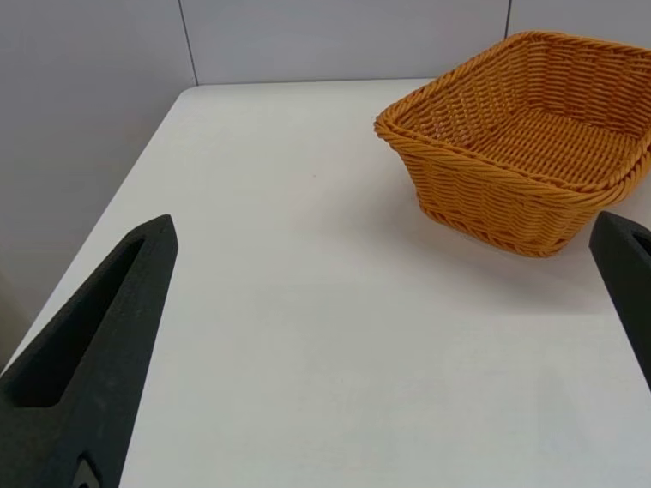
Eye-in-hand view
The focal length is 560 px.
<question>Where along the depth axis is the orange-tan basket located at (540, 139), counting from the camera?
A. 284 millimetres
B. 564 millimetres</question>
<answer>B.</answer>
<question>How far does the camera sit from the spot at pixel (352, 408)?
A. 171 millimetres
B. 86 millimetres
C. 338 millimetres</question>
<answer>C.</answer>
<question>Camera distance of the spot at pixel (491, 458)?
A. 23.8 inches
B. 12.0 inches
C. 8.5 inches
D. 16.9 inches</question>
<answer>B.</answer>
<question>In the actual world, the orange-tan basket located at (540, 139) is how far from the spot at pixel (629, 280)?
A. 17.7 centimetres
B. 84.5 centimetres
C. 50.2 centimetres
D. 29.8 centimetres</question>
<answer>C.</answer>
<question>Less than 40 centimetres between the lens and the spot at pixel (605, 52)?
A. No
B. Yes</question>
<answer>A.</answer>
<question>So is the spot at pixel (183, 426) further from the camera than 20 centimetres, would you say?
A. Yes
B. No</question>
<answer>A.</answer>
